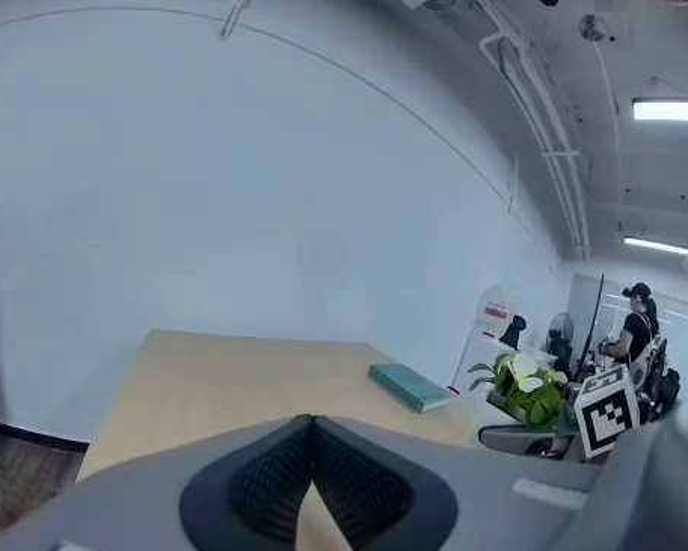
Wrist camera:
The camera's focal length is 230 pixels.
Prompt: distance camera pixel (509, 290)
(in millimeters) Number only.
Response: 1769

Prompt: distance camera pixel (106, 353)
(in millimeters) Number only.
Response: 551

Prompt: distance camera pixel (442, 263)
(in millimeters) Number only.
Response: 1475

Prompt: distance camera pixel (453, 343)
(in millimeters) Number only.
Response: 1716

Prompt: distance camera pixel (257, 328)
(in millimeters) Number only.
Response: 877

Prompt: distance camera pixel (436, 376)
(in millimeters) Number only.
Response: 1671

